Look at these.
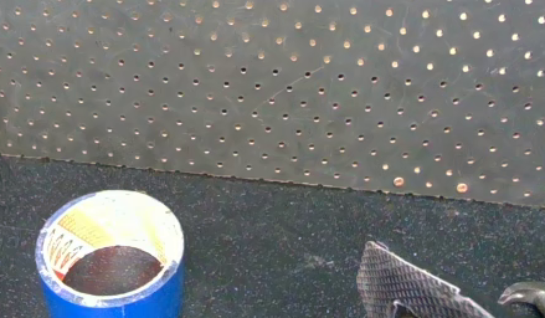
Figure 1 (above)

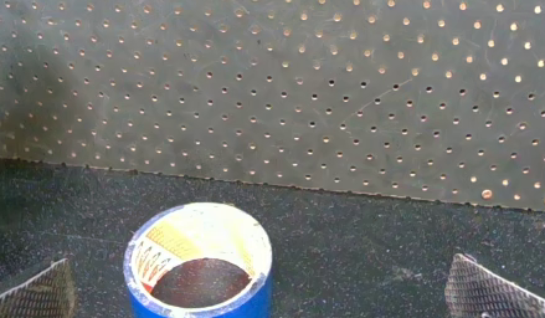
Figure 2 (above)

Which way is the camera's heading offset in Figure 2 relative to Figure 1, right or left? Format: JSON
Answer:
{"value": "left"}
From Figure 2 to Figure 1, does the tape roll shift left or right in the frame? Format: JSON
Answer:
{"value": "left"}
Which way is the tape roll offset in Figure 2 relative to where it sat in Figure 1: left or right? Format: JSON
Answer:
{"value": "right"}
